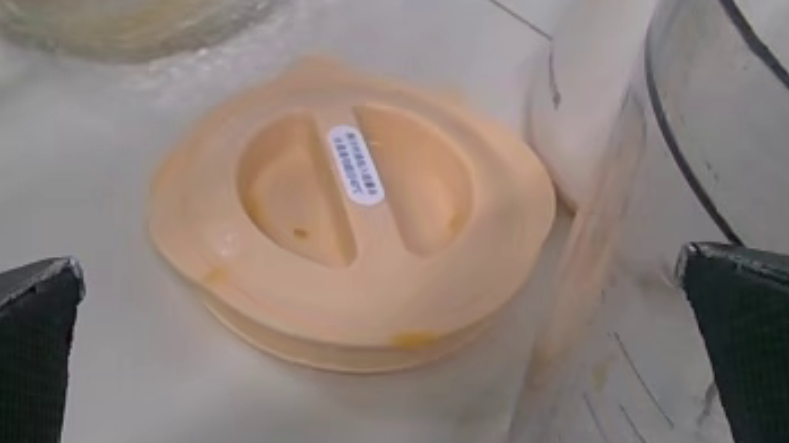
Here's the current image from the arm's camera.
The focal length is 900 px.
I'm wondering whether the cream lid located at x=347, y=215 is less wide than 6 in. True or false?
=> true
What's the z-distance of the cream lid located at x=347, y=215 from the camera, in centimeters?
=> The cream lid located at x=347, y=215 has a depth from the camera of 29.3 cm.
